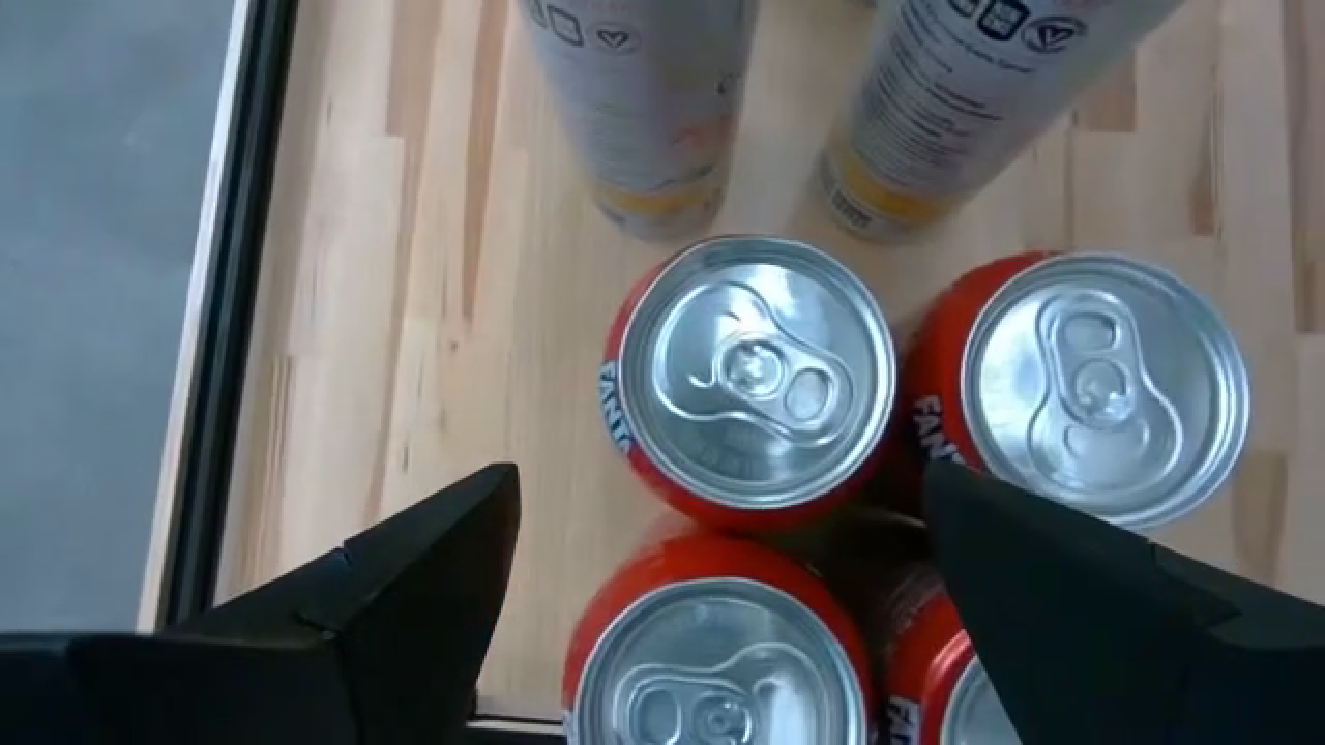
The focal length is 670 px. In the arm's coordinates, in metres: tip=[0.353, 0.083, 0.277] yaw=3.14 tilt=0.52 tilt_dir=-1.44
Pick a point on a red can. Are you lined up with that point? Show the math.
Red can: at (715, 634)
Going straight down, the gripper lands at: (727, 494)
Offset right in the image ≈ -0.002 m
Offset up in the image ≈ -0.026 m
Image right, in the arm's axes = (cos(yaw), sin(yaw)) = (cos(3.14), sin(3.14)) = (-1.000, 0.002)
Image up, in the arm's axes = (-sin(yaw), cos(yaw)) = (-0.002, -1.000)
Move = offset right × image right + offset up × image up = -0.002 × (-1.000, 0.002) + (-0.026) × (-0.002, -1.000) = (0.002, 0.026) m
Target = tip + move = (0.353, 0.083) + (0.002, 0.026) = (0.355, 0.109) m
Distance to move = √(0.002² + 0.026²) = 0.026 m
Lined up (within 0.02 m)? 0.026 ≥ 0.02, so no
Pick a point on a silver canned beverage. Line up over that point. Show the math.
Silver canned beverage: at (1073, 379)
Going straight down, the gripper lands at: (727, 494)
Offset right in the image ≈ 0.068 m
Offset up in the image ≈ 0.022 m
Image right, in the arm's axes = (cos(yaw), sin(yaw)) = (cos(3.14), sin(3.14)) = (-1.000, 0.002)
Image up, in the arm's axes = (-sin(yaw), cos(yaw)) = (-0.002, -1.000)
Move = offset right × image right + offset up × image up = 0.068 × (-1.000, 0.002) + 0.022 × (-0.002, -1.000) = (-0.068, -0.022) m
Target = tip + move = (0.353, 0.083) + (-0.068, -0.022) = (0.285, 0.061) m
Distance to move = √((-0.068)² + (-0.022)²) = 0.071 m
Lined up to begin with (within 0.02 m)? 0.071 ≥ 0.02, so no
